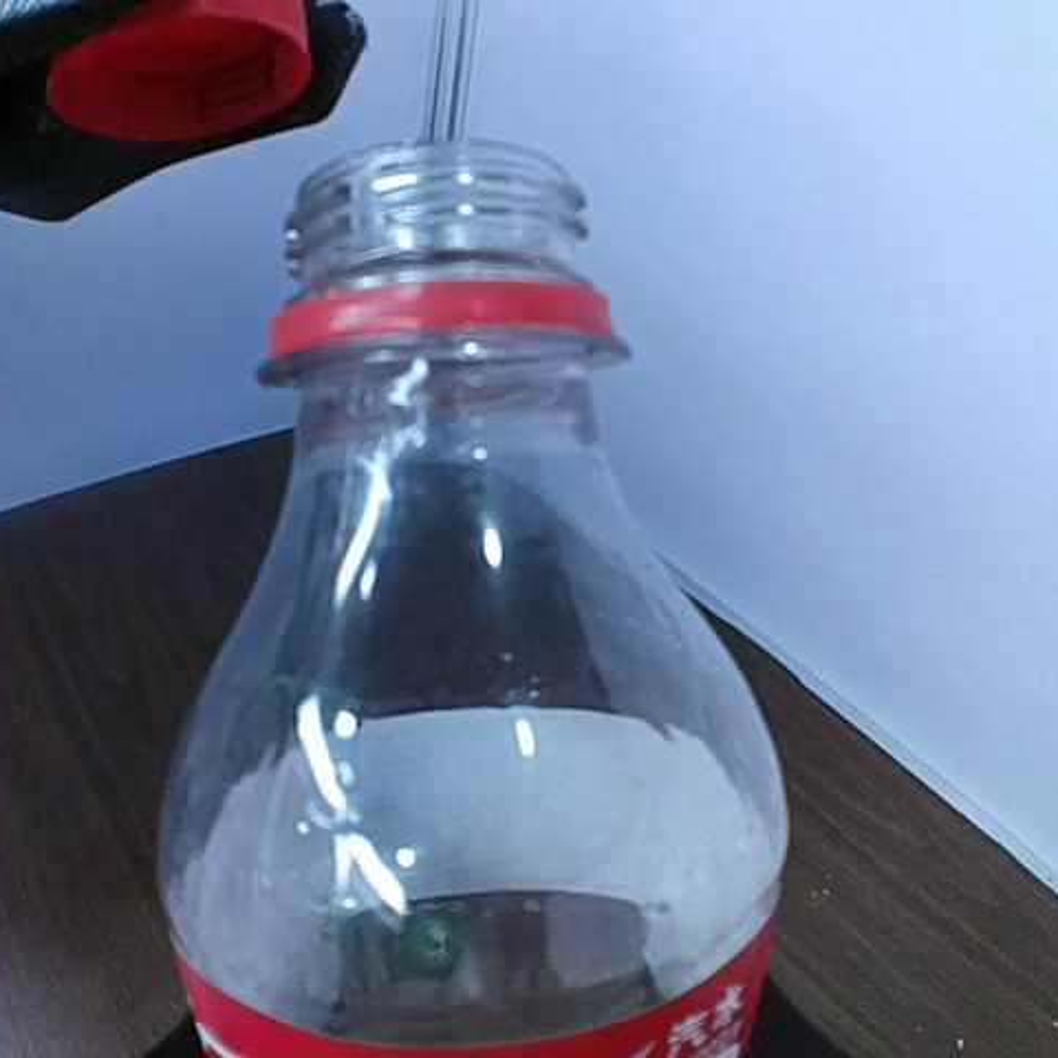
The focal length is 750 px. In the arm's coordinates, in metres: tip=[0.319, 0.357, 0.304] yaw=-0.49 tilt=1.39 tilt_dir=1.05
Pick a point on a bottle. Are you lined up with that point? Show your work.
Bottle: pixel (477, 816)
Where the gripper would land, going straight down: (492, 925)
Error right in the image: about -0.007 m
Error up in the image: about -0.012 m (measured parallel to the ground, though from here the point appears above the landing spot)
Image right, in the arm's axes = (cos(yaw), sin(yaw)) = (cos(-0.49), sin(-0.49)) = (0.882, -0.471)
Image up, in the arm's axes = (-sin(yaw), cos(yaw)) = (0.471, 0.882)
Move = error right * image right + error up * image up = -0.007 * (0.882, -0.471) + (-0.012) * (0.471, 0.882) = (-0.012, -0.007) m
Target = tip + move = (0.319, 0.357) + (-0.012, -0.007) = (0.307, 0.350) m
Length of the move = sqrt((-0.012)^2 + (-0.007)^2) = 0.014 m
Lined up (within 0.02 m)? 0.014 < 0.02, so yes
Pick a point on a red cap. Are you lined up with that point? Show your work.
Red cap: pixel (188, 67)
Where the gripper would land, going straight down: (492, 925)
Error right in the image: about -0.049 m
Error up in the image: about 0.047 m
Image right, in the arm's axes = (cos(yaw), sin(yaw)) = (cos(-0.49), sin(-0.49)) = (0.882, -0.471)
Image up, in the arm's axes = (-sin(yaw), cos(yaw)) = (0.471, 0.882)
Move = error right * image right + error up * image up = -0.049 * (0.882, -0.471) + 0.047 * (0.471, 0.882) = (-0.021, 0.065) m
Target = tip + move = (0.319, 0.357) + (-0.021, 0.065) = (0.298, 0.422) m
Length of the move = sqrt((-0.021)^2 + 0.065^2) = 0.068 m
Lined up (within 0.02 m)? 0.068 >= 0.02, so no
